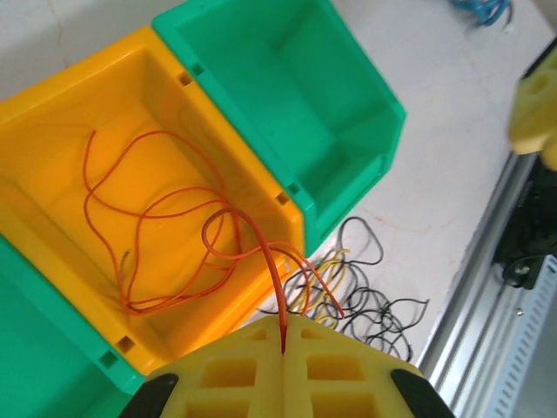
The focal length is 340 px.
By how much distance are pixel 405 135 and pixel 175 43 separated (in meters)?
0.256

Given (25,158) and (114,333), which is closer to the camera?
(114,333)

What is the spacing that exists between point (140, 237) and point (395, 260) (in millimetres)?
237

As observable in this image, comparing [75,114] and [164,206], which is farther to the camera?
[164,206]

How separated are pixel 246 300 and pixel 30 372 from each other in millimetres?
141

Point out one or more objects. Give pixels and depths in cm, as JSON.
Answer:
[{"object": "orange bin", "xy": [114, 83], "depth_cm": 19.4}]

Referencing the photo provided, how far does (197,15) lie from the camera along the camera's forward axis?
0.647ft

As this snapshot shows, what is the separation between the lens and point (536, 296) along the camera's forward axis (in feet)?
1.390

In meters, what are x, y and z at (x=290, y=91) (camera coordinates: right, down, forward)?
(0.010, -0.103, 0.303)

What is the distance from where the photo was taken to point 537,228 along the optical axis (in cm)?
41.2

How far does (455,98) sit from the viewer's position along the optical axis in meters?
0.399

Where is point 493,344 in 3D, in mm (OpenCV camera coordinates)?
(244, 155, 386)

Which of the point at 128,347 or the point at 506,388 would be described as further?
the point at 506,388

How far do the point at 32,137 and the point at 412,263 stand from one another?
0.329m

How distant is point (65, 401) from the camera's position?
8.57 inches

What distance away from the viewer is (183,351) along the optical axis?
0.209m

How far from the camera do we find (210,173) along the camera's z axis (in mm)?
254

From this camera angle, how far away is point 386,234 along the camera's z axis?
1.110 ft
